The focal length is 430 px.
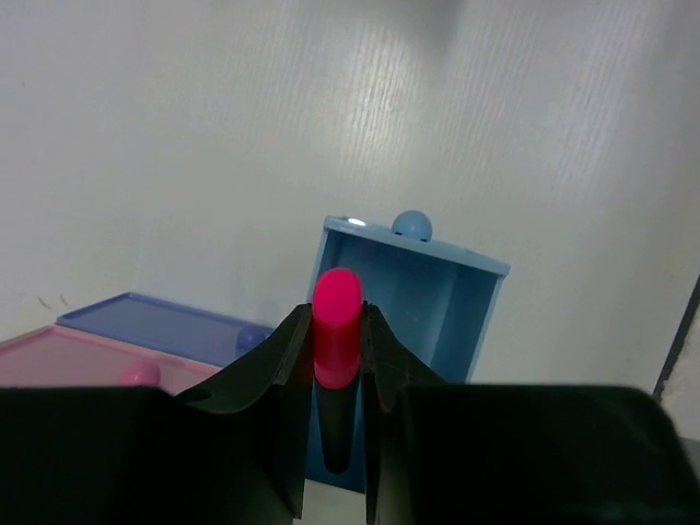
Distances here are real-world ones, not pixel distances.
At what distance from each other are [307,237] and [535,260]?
6.65 inches

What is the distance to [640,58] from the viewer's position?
11.44 inches

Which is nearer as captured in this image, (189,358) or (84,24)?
(189,358)

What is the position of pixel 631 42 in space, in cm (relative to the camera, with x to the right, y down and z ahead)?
(18.9, -15.1, 28.9)

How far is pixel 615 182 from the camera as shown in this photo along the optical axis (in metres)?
0.303

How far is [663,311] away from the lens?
1.034 feet

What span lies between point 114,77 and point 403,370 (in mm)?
330

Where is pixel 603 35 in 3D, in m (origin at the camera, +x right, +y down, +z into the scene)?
(0.170, -0.155, 0.289)

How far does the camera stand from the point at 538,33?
291 mm

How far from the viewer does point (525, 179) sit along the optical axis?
0.306 m

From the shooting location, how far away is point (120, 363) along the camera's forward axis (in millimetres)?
232

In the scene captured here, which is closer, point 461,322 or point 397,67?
point 461,322

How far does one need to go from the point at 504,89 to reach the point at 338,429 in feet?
0.844

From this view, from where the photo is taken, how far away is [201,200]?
1.052ft

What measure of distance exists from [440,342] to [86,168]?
0.947 ft

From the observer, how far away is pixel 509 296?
0.319 meters

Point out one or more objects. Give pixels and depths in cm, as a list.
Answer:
- pink drawer [60,356]: 22.4 cm
- closed blue drawer [153,325]: 28.9 cm
- pink-capped black highlighter [337,328]: 12.7 cm

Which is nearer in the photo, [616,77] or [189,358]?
[189,358]
